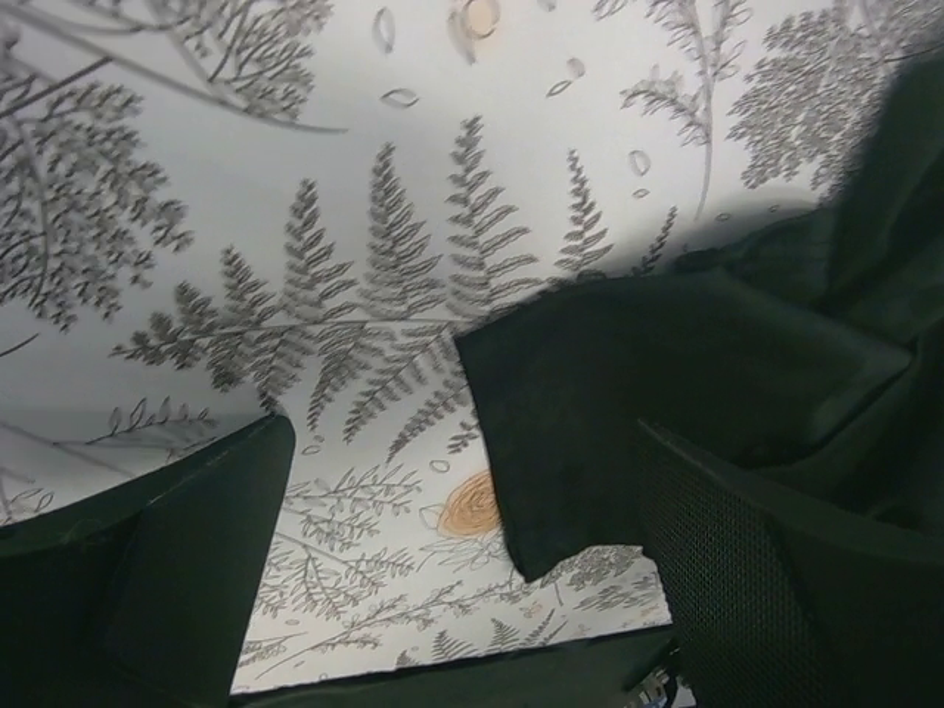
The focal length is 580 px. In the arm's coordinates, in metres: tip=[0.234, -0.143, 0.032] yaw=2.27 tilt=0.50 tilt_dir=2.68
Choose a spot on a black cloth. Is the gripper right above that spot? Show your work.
Black cloth: at (782, 347)
Going straight down, the gripper lands at: (424, 384)
Error right in the picture ≈ 0.119 m
Error up in the picture ≈ -0.010 m (measured in the arm's xy plane; from this camera angle, the point appears above the landing spot)
Picture right, in the arm's axes = (cos(yaw), sin(yaw)) = (cos(2.27), sin(2.27)) = (-0.644, 0.765)
Picture up, in the arm's axes = (-sin(yaw), cos(yaw)) = (-0.765, -0.644)
Move = error right × picture right + error up × picture up = 0.119 × (-0.644, 0.765) + (-0.010) × (-0.765, -0.644) = (-0.069, 0.097) m
Goal = tip + move = (0.234, -0.143) + (-0.069, 0.097) = (0.165, -0.046) m
Length of the move = √((-0.069)² + 0.097²) = 0.119 m
Lined up (within 0.02 m)? 0.119 ≥ 0.02, so no
